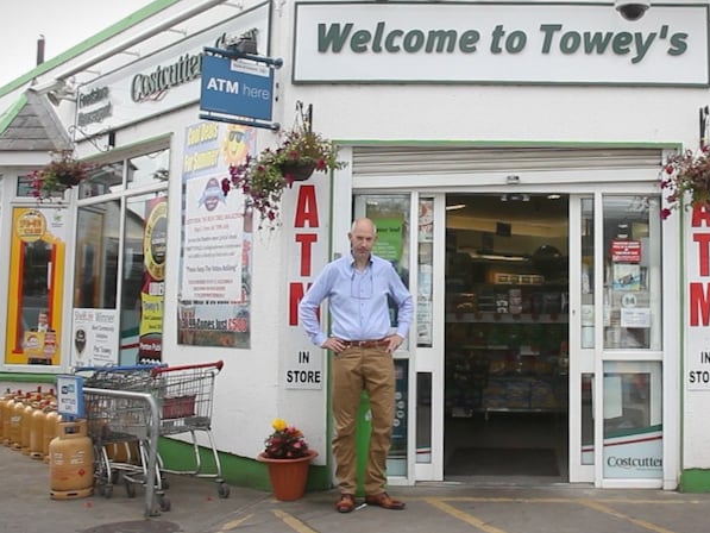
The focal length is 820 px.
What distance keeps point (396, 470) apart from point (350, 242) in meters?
1.94

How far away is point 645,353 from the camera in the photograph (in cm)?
670

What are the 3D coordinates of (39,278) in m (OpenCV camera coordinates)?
(-3.84, 0.15, 10.04)

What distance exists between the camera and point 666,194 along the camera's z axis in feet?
21.9

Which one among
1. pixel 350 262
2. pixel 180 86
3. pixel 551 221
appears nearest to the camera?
pixel 350 262

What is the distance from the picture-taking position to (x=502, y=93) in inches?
265

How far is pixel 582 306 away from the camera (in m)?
6.82

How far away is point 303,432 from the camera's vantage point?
665 centimetres

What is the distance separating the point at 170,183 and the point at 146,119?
87 cm

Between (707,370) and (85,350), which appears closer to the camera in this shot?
(707,370)

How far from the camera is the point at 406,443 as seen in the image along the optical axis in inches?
268

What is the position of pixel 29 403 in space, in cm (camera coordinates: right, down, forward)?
(-349, 147, 882)

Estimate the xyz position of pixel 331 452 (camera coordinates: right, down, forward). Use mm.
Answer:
(-192, 1501, 6626)

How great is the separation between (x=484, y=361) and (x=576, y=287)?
3127 mm

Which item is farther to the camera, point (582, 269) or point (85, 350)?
point (85, 350)

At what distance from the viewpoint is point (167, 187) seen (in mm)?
8020

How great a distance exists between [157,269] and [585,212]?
413 cm

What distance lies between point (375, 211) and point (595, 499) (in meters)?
2.90

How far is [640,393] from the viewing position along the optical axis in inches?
266

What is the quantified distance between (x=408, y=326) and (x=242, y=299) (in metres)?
1.56

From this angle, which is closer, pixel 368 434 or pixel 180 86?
pixel 368 434

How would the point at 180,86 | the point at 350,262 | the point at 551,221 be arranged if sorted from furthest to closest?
1. the point at 551,221
2. the point at 180,86
3. the point at 350,262

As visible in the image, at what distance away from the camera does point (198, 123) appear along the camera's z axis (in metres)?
7.62
